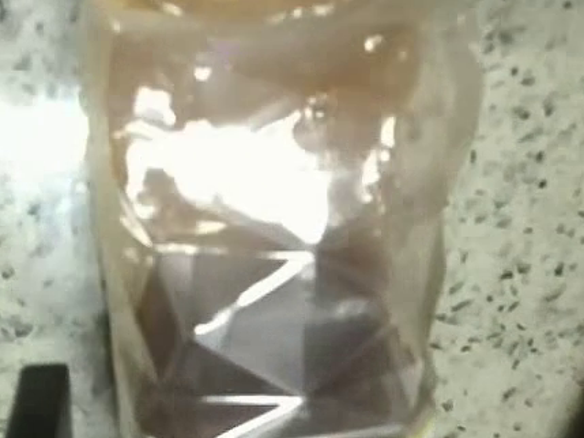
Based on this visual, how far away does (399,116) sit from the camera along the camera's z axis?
0.165 metres

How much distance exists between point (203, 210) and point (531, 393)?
14.1 centimetres

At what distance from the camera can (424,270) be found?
7.21 inches

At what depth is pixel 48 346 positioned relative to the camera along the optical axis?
223 millimetres

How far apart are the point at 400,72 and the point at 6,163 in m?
0.083

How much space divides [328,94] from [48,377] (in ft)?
0.201

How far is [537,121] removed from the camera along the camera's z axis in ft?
0.741

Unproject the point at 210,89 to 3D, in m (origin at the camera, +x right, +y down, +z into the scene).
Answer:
(-0.013, -0.020, 0.154)

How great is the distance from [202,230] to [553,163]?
10.1 cm

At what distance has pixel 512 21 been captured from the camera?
0.212m

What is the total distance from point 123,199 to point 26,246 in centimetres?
5.7

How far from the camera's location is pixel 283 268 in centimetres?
16.6

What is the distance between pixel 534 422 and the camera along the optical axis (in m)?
0.276

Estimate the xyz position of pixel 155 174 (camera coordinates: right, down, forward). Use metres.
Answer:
(-0.022, -0.007, 0.158)

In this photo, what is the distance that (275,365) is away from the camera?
0.170 m

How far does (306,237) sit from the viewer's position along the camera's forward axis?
0.166 meters

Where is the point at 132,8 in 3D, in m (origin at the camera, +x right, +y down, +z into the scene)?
(-0.024, -0.032, 0.152)

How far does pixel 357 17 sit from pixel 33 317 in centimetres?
10.4
